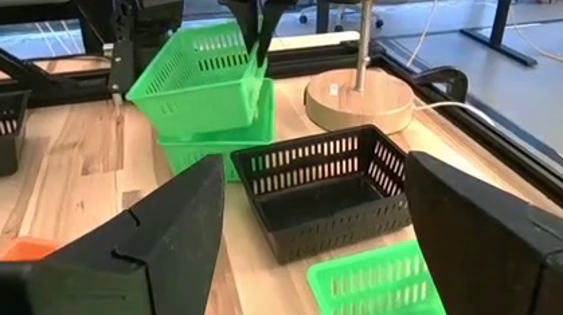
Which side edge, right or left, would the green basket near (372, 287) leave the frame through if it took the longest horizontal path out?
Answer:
left
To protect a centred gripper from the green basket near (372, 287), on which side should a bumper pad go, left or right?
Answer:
right
